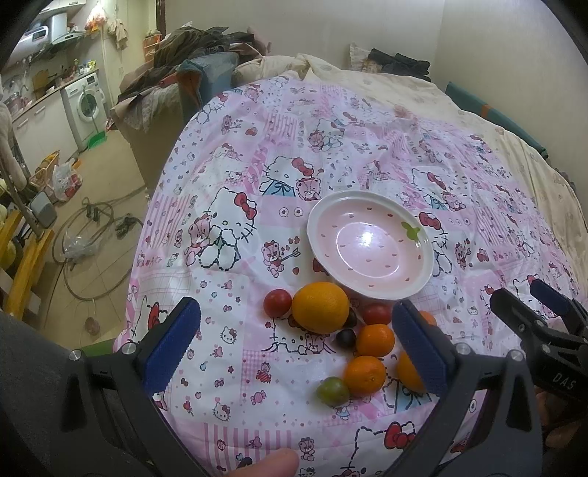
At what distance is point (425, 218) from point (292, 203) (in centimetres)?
24.4

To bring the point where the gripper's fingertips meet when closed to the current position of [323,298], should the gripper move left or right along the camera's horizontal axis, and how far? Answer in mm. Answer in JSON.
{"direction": "right", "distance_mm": 28}

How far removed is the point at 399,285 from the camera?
0.277m

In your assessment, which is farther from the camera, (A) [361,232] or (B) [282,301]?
(A) [361,232]

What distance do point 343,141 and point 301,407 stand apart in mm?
519

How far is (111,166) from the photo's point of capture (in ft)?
4.111

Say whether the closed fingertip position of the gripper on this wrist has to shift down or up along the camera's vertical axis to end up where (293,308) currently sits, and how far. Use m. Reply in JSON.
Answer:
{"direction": "down", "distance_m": 0.040}

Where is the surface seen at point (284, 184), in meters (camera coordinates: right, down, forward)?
(-0.019, -0.087, 0.374)

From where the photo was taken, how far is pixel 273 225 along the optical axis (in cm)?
32.3

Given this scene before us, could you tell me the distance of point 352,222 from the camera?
1.171ft

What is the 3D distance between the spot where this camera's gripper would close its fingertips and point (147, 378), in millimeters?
93

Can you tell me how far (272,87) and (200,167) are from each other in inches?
15.68

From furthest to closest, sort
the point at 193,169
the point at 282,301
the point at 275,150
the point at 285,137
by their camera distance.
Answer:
the point at 285,137 > the point at 275,150 > the point at 193,169 > the point at 282,301

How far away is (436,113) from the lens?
2.764 feet

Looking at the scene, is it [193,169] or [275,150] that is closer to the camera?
[193,169]

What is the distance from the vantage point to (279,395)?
0.180 m

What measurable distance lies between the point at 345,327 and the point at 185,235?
243 millimetres

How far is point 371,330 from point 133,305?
0.321 meters

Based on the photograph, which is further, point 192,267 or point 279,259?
point 279,259

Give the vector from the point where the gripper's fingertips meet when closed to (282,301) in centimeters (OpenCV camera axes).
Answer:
(-1.3, 3.5, 10.3)

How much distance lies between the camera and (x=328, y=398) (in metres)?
0.173

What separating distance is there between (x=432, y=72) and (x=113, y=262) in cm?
227.6

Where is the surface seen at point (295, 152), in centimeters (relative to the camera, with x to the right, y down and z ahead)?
(0.0, -17.7, 46.2)

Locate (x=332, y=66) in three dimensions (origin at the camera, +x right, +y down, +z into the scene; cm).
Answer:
(16.8, -77.9, 81.6)

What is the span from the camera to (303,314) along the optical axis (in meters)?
0.218

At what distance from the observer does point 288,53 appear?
3.701 ft

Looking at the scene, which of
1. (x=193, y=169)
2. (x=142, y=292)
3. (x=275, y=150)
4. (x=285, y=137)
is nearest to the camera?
(x=142, y=292)
